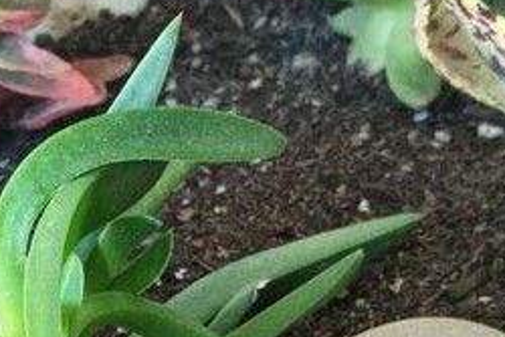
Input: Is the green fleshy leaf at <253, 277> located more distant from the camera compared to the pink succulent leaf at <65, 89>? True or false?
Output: false
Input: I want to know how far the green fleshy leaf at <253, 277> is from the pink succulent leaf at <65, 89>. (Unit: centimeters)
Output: 10.6 cm
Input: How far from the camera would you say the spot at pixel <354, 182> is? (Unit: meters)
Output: 0.569 m from the camera.
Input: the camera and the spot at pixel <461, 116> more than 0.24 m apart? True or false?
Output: true
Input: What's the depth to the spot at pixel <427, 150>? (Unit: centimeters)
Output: Close to 57.9 cm.
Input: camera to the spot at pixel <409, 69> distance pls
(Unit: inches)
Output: I'd say 22.7 in.
